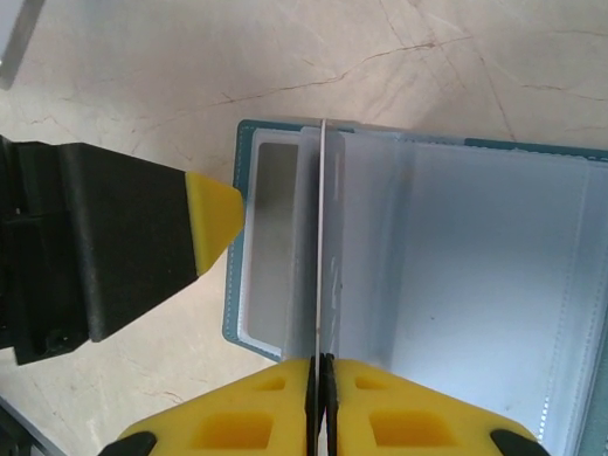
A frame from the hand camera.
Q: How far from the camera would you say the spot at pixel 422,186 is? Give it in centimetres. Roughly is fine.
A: I'd estimate 16 cm.
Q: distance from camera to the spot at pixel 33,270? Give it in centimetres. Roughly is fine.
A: Its depth is about 13 cm.
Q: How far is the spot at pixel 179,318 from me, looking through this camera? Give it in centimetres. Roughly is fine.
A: It's roughly 25 cm from the lens.
